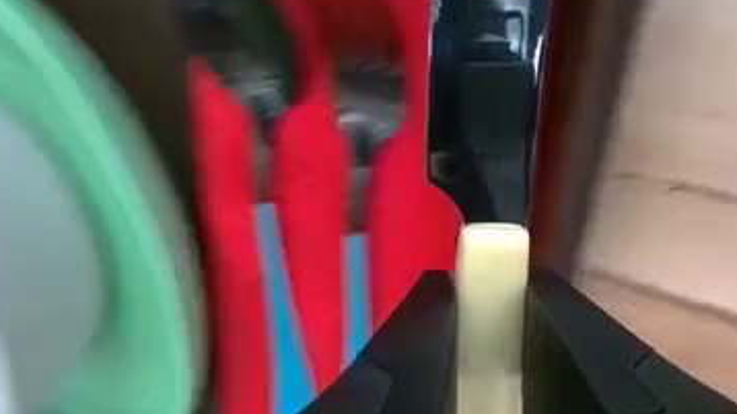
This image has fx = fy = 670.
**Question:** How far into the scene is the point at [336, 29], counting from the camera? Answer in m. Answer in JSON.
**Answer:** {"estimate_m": 0.18}

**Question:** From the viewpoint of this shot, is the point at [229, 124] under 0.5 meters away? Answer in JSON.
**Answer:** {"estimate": true}

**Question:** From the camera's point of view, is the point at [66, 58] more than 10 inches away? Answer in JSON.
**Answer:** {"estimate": false}

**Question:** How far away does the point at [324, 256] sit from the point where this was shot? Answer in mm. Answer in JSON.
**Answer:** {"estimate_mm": 226}

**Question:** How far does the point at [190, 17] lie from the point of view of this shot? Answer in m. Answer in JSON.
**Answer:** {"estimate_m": 0.19}

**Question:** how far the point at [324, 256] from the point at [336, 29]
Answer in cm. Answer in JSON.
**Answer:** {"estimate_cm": 8}

